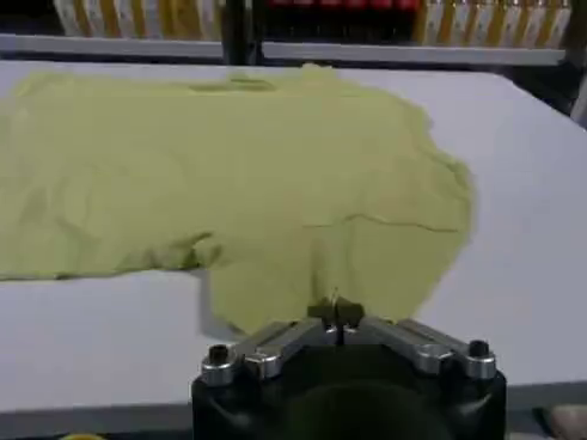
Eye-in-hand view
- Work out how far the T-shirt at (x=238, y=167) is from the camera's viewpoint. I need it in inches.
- Its depth is about 14 in.
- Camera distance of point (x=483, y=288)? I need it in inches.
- I'd say 10 in.
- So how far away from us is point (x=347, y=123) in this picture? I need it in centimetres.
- About 45 cm from the camera.
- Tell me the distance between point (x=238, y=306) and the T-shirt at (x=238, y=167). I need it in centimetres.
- Approximately 17 cm.
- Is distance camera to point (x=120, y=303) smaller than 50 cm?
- Yes
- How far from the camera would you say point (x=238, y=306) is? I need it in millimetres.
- 227 mm or so.
